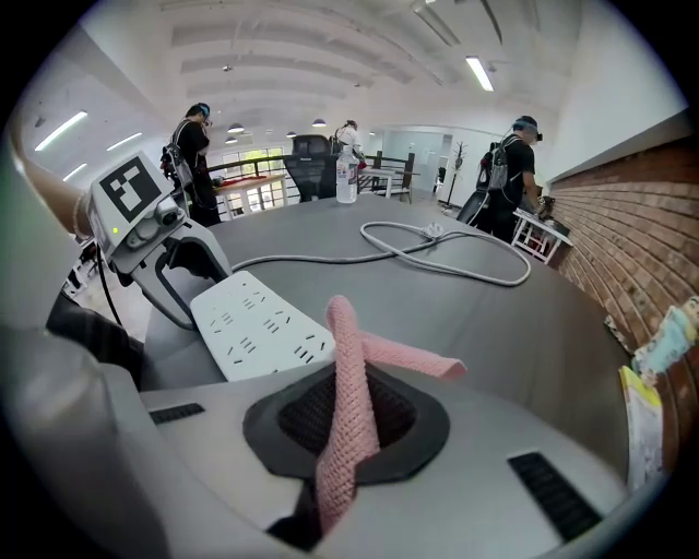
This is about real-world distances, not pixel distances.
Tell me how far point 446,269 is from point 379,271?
0.389 ft

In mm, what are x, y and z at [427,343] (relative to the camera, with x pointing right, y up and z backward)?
(80, -71, -157)

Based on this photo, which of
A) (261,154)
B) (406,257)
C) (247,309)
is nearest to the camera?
(247,309)

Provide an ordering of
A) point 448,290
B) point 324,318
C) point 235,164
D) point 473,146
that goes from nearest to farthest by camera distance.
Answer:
point 324,318
point 448,290
point 235,164
point 473,146

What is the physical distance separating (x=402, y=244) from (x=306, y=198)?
1.43 metres

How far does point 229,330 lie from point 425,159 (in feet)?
20.71

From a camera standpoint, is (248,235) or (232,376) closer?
(232,376)

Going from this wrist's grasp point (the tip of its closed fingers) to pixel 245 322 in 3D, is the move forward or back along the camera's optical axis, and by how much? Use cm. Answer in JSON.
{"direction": "forward", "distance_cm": 2.7}

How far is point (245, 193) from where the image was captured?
4.091ft

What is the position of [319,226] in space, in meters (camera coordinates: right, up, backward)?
(-0.083, 0.125, -0.395)

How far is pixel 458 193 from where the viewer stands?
3977 millimetres

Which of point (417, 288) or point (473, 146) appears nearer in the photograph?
point (417, 288)

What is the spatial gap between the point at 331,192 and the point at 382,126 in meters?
5.02

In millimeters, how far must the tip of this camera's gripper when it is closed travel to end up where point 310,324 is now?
44

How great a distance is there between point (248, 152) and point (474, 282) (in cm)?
579.5

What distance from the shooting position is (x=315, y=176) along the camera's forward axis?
4.163 feet

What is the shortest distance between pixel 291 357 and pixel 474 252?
1.347 feet

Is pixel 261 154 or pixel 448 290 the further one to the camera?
pixel 261 154

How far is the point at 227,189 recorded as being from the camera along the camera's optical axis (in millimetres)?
1162

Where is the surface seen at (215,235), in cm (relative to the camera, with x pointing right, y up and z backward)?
(-37.6, 11.2, -36.3)

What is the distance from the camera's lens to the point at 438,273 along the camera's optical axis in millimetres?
257

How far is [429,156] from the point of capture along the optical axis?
431.0 centimetres

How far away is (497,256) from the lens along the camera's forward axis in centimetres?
32.2

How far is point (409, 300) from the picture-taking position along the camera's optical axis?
20.5 cm

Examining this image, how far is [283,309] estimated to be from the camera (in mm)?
149

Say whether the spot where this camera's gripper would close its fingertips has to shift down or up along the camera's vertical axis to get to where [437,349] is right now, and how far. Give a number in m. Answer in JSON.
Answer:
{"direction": "down", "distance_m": 0.024}

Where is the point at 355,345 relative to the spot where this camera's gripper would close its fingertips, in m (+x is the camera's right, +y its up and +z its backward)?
(0.009, 0.011, 0.012)
